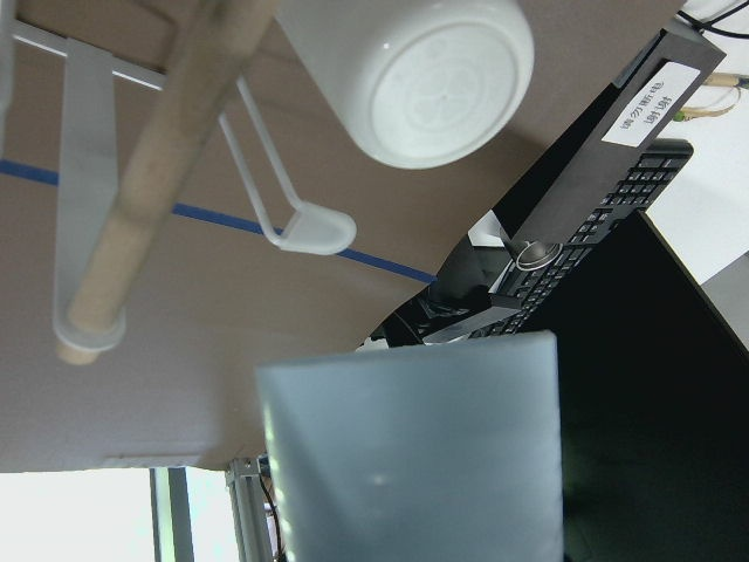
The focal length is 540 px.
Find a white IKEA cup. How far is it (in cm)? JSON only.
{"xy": [423, 79], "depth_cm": 14.5}
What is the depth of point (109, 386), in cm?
49.1
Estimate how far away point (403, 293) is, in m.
0.512
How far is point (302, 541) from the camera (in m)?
0.112
